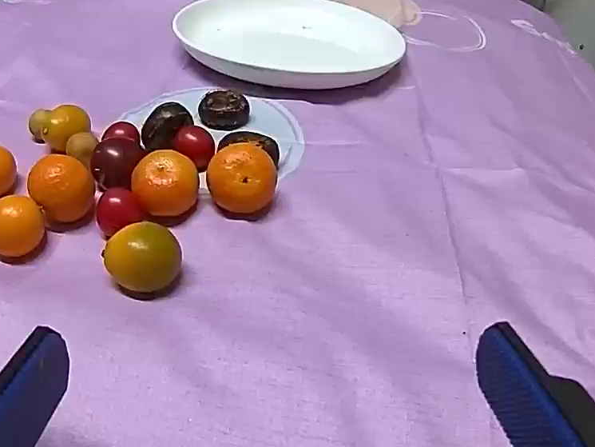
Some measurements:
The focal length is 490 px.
**Any idea how wide the orange fruit at pixel (243, 173) is? Roughly is fine. Tell me briefly.**
About 43 mm across.

**distance from camera to the red tomato at pixel (119, 205)? Roughly is fine. Tell me briefly.**
The camera is 282 mm from the red tomato at pixel (119, 205).

**what is distance of the white oval dish to the camera
Roughly is fine. Tell me briefly.**
Close to 562 mm.

**How far from the camera would you say the orange fruit at pixel (243, 173) is? Roughly is fine. Tell me briefly.**
300 mm, roughly.

